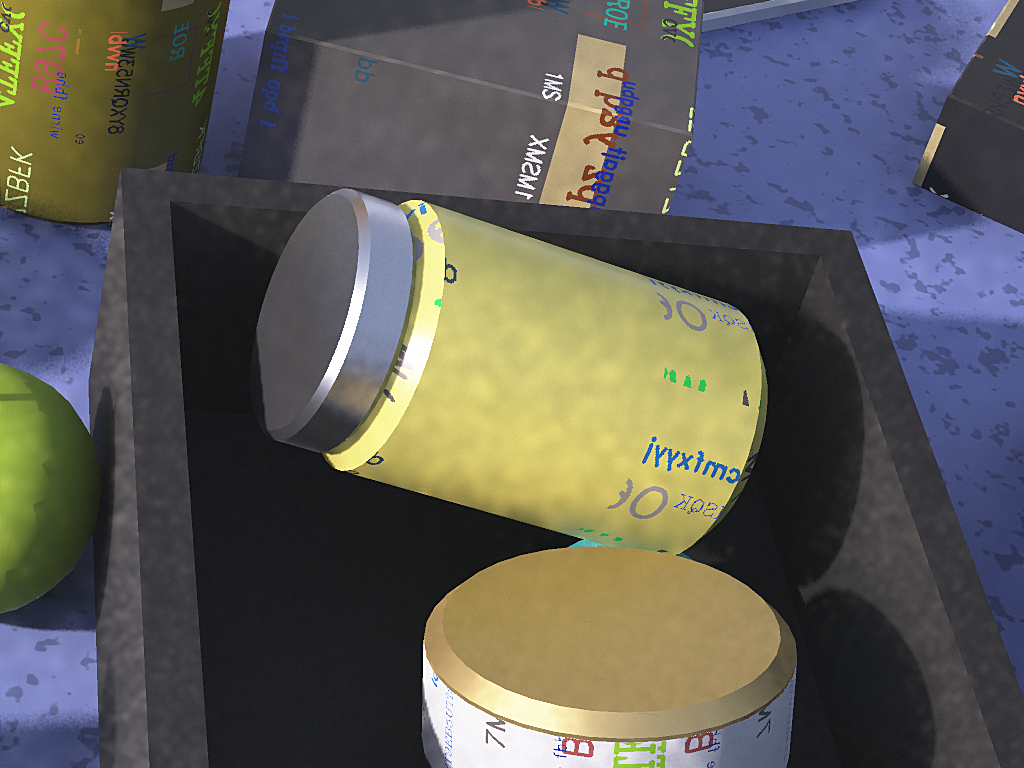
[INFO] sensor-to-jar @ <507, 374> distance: 595 millimetres
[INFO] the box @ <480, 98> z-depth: 746 millimetres
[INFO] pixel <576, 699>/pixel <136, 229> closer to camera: Pixel <576, 699>
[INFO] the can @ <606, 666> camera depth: 564 millimetres
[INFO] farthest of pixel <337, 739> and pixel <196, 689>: Pixel <337, 739>
